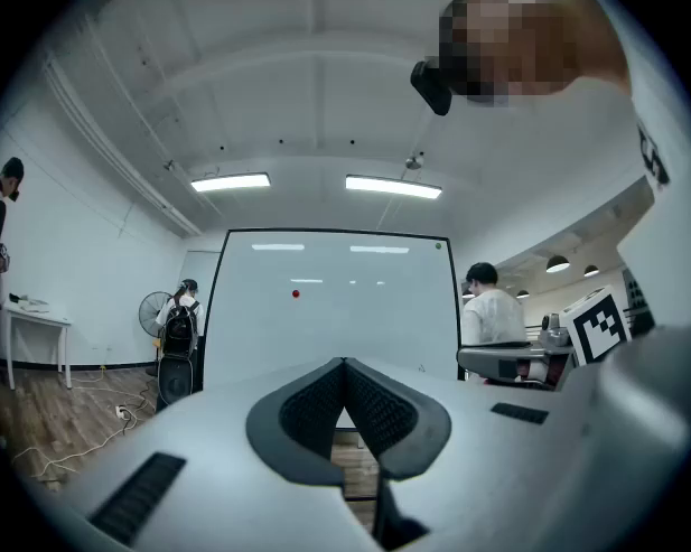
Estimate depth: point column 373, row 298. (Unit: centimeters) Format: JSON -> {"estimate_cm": 70.6}
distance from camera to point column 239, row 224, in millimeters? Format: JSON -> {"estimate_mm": 3403}
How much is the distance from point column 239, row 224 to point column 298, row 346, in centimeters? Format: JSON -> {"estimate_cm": 383.7}
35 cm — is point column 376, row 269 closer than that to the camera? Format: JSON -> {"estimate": false}
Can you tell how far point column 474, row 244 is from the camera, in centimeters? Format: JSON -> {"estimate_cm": 294.5}
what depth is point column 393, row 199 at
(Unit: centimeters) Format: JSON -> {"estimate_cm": 297.7}
